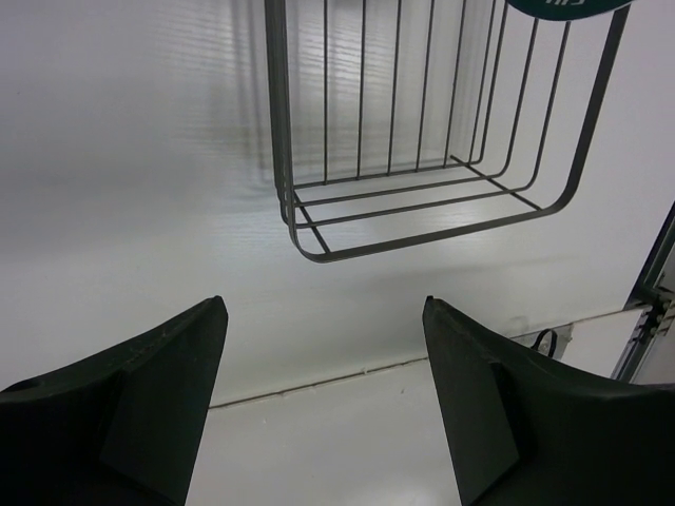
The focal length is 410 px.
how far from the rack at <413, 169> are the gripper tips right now About 27.6 centimetres straight-line.
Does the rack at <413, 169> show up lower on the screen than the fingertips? No.
